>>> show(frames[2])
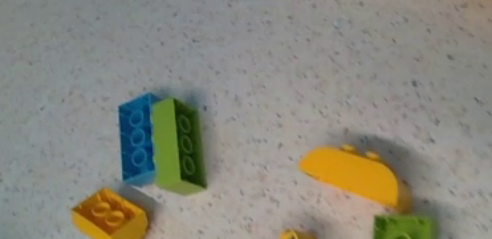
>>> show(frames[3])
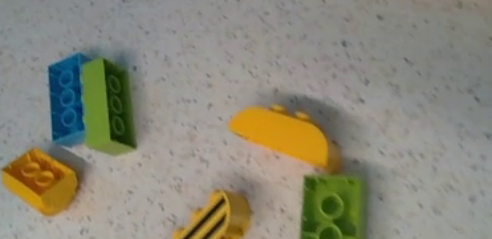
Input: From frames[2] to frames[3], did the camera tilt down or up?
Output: down
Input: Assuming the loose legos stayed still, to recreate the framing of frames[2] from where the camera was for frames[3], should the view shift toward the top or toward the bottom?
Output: toward the top
